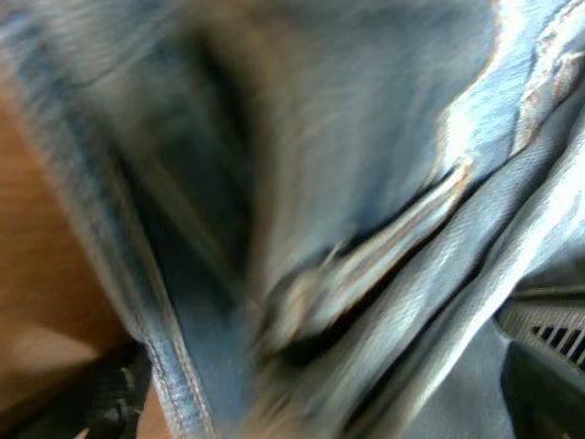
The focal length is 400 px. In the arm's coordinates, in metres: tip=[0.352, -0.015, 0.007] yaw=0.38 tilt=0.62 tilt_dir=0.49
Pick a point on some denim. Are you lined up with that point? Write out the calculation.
Denim: at (336, 164)
Spot straight below the gripper: (275, 313)
Error right in the image ≈ 0.022 m
Error up in the image ≈ 0.040 m
Image right, in the arm's axes = (cos(yaw), sin(yaw)) = (cos(0.38), sin(0.38)) = (0.929, 0.371)
Image up, in the arm's axes = (-sin(yaw), cos(yaw)) = (-0.371, 0.929)
Move = error right × image right + error up × image up = 0.022 × (0.929, 0.371) + 0.040 × (-0.371, 0.929) = (0.006, 0.045) m
New position = tip + move = (0.352, -0.015) + (0.006, 0.045) = (0.358, 0.030) m
Length of the move = √(0.006² + 0.045²) = 0.045 m
Lined up (within 0.02 m)? 0.045 ≥ 0.02, so no
